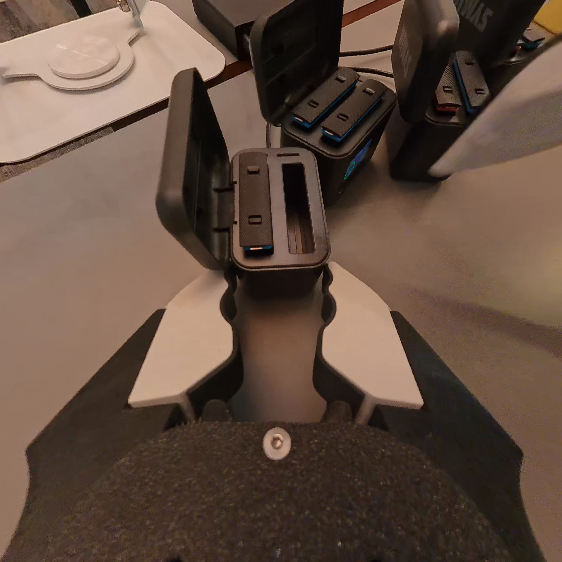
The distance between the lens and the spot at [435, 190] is 188 millimetres.
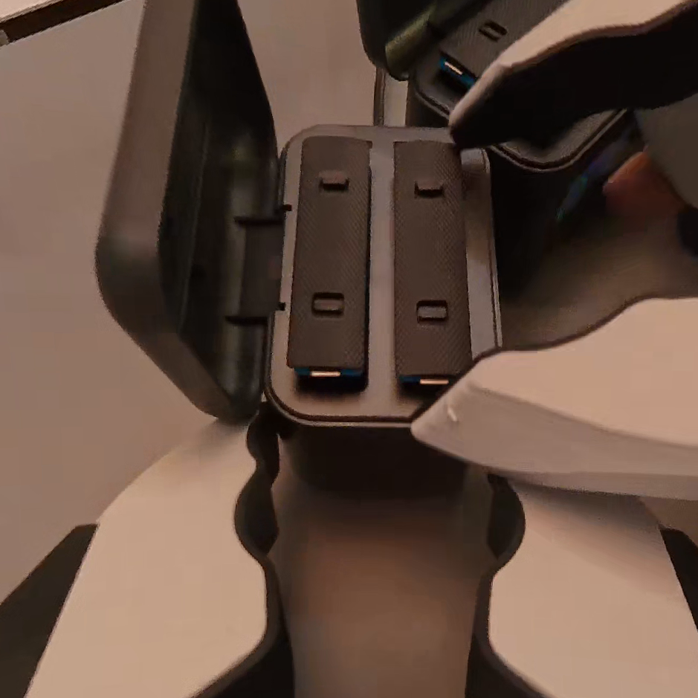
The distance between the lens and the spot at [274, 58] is 237 millimetres.
